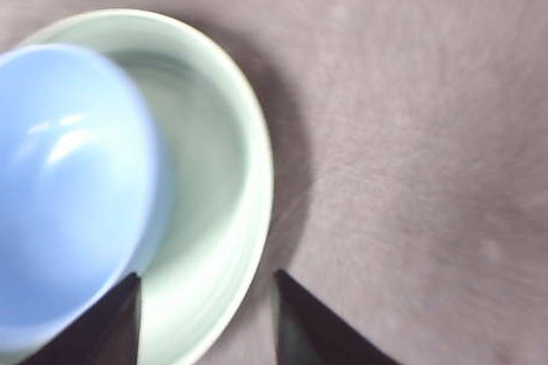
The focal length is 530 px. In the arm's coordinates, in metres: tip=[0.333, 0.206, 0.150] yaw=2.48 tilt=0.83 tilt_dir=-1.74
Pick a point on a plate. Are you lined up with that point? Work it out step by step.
Plate: pixel (224, 165)
Where the gripper would land if lowered vertically: (338, 318)
Offset right in the picture ≈ -0.047 m
Offset up in the picture ≈ 0.071 m
Picture right, in the arm's axes = (cos(yaw), sin(yaw)) = (cos(2.48), sin(2.48)) = (-0.789, 0.614)
Picture up, in the arm's axes = (-sin(yaw), cos(yaw)) = (-0.614, -0.789)
Move = offset right × picture right + offset up × picture up = -0.047 × (-0.789, 0.614) + 0.071 × (-0.614, -0.789) = (-0.007, -0.085) m
Goal = tip + move = (0.333, 0.206) + (-0.007, -0.085) = (0.326, 0.121) m
Distance to move = √((-0.007)² + (-0.085)²) = 0.085 m
Lined up (within 0.02 m)? 0.085 ≥ 0.02, so no
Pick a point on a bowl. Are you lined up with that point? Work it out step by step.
Bowl: pixel (30, 187)
Where the gripper would land if lowered vertically: (338, 318)
Offset right in the picture ≈ -0.156 m
Offset up in the picture ≈ 0.070 m
Picture right, in the arm's axes = (cos(yaw), sin(yaw)) = (cos(2.48), sin(2.48)) = (-0.789, 0.614)
Picture up, in the arm's axes = (-sin(yaw), cos(yaw)) = (-0.614, -0.789)
Move = offset right × picture right + offset up × picture up = -0.156 × (-0.789, 0.614) + 0.070 × (-0.614, -0.789) = (0.080, -0.151) m
Goal = tip + move = (0.333, 0.206) + (0.080, -0.151) = (0.413, 0.055) m
Distance to move = √(0.080² + (-0.151)²) = 0.171 m
Lined up (within 0.02 m)? 0.171 ≥ 0.02, so no
